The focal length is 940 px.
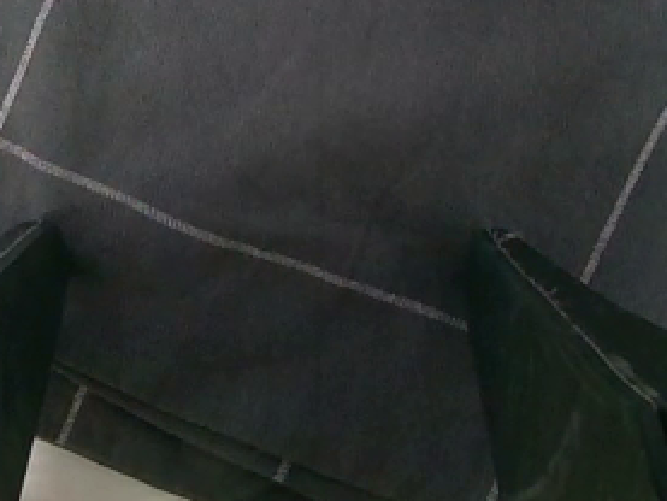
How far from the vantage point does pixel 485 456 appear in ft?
0.502

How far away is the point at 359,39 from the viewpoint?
0.455ft

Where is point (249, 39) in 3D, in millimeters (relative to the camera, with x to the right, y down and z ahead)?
(-13, -31, 138)

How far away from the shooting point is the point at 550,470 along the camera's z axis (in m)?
0.108

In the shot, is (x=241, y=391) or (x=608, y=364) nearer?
(x=608, y=364)

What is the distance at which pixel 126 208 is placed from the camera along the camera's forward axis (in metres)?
0.141

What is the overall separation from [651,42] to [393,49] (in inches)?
1.53

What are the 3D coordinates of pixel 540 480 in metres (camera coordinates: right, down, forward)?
(0.023, 0.026, 0.111)

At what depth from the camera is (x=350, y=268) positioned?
146mm

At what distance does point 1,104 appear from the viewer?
139mm

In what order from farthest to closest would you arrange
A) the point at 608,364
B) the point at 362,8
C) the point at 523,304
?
the point at 362,8, the point at 523,304, the point at 608,364

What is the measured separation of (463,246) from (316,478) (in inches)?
1.70

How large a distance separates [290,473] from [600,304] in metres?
0.064

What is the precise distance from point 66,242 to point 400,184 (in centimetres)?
5.2

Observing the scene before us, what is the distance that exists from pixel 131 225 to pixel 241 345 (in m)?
0.025

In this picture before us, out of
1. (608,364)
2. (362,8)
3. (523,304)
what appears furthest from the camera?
(362,8)

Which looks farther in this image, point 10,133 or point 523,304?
point 10,133

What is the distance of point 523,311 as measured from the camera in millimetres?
117

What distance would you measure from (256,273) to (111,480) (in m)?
0.043

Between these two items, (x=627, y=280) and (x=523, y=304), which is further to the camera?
(x=627, y=280)

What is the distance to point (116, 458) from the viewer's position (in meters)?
0.154

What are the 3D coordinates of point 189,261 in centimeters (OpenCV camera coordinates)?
(-2.2, 0.1, 14.3)

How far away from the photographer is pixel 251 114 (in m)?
0.139
